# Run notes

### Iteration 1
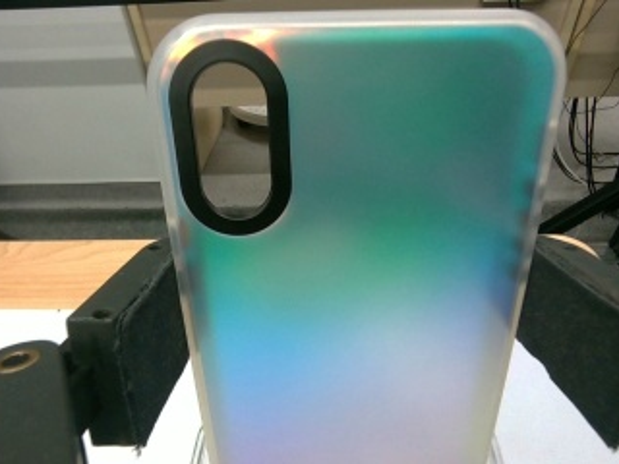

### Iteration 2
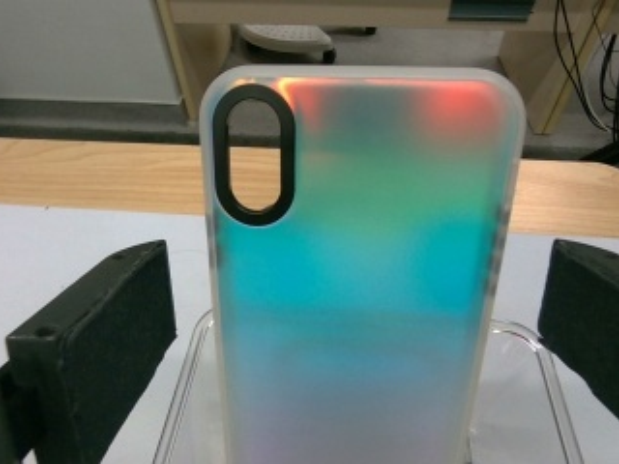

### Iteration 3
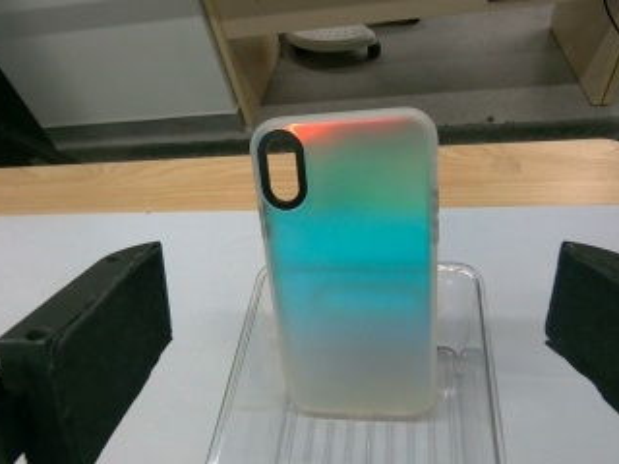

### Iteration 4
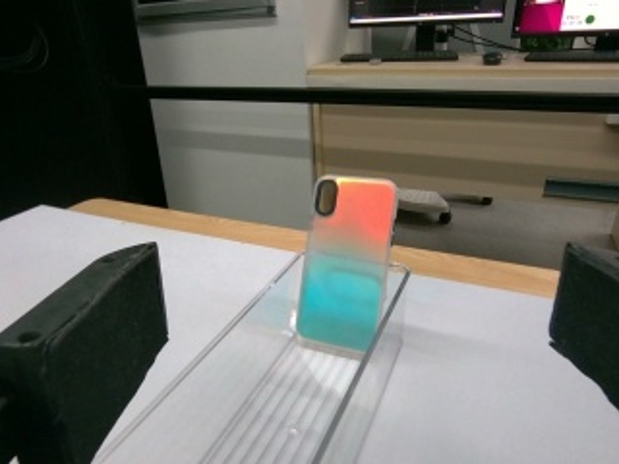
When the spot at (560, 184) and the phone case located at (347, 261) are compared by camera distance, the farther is the spot at (560, 184).
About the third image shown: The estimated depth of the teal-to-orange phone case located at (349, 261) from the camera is one hundred eighty millimetres.
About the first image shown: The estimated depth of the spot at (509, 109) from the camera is sixty-five millimetres.
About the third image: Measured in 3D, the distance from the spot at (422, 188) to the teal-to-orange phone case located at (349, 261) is forty-four millimetres.
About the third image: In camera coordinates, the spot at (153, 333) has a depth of eighty-six millimetres.
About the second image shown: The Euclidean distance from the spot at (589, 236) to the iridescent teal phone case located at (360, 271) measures two hundred thirty millimetres.
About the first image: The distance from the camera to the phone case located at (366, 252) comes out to seventy-five millimetres.
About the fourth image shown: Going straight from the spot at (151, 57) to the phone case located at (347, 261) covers one thousand seven hundred one millimetres.
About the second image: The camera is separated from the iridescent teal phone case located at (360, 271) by one hundred seven millimetres.
